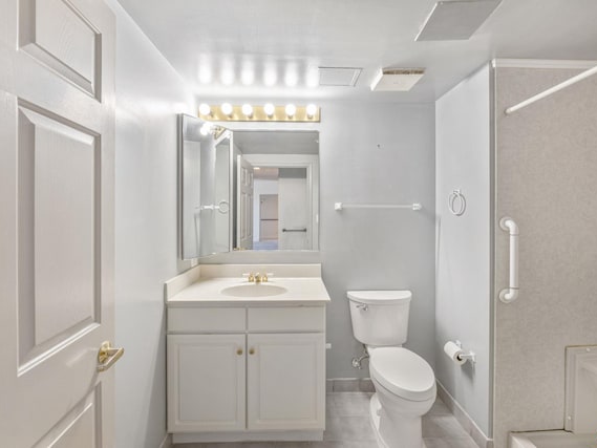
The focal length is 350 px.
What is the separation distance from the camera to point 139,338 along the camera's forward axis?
165 centimetres

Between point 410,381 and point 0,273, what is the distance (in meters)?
1.83

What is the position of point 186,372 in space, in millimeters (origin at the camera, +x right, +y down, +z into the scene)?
(-630, 837, 1991)

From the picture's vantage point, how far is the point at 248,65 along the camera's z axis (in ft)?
6.54

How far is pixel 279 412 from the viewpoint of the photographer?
1999 millimetres

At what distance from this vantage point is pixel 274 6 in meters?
1.43

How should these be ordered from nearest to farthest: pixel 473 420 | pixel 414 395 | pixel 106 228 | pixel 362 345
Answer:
pixel 106 228 → pixel 414 395 → pixel 473 420 → pixel 362 345

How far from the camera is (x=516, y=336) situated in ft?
6.30

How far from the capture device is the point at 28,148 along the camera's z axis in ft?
2.34

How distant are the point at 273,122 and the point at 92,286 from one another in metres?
1.96

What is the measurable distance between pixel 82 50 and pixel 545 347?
95.6 inches

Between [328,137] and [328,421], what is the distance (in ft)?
6.41

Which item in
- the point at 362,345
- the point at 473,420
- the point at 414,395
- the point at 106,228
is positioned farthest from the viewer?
the point at 362,345

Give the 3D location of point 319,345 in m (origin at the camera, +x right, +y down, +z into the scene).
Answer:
(0.12, 0.69, 2.01)

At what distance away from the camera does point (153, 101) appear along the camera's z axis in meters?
1.79

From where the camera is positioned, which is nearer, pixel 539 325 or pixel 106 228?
pixel 106 228

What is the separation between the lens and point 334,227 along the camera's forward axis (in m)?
2.65

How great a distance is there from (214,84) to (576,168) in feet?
7.13

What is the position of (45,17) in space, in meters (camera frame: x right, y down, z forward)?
(-0.53, -0.44, 0.75)

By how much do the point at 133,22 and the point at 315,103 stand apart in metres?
1.37

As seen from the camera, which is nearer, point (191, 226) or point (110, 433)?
point (110, 433)

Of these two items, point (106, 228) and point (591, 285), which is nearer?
point (106, 228)

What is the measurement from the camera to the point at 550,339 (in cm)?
192
